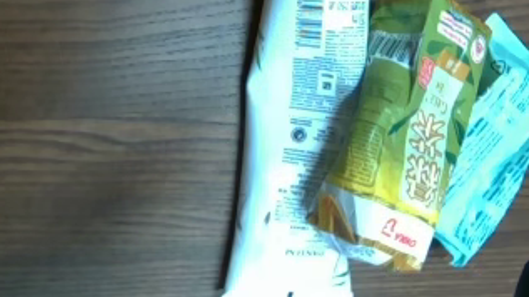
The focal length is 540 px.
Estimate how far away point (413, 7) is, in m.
0.27
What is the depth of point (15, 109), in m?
0.28
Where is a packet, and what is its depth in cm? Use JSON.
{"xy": [428, 45], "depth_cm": 25.6}
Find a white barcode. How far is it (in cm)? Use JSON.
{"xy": [309, 4], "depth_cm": 25.8}
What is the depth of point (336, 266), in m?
0.29
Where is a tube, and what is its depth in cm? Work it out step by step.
Pixel: (287, 274)
Edge pixels: (245, 110), (348, 116)
Span in pixels = sqrt((348 - 245)**2 + (116 - 110)**2) = 103 px
Actual span ~ 5.3 cm
Distance = focal length * actual span / span in pixels = 540 * 5.3 / 103 = 27.8 cm
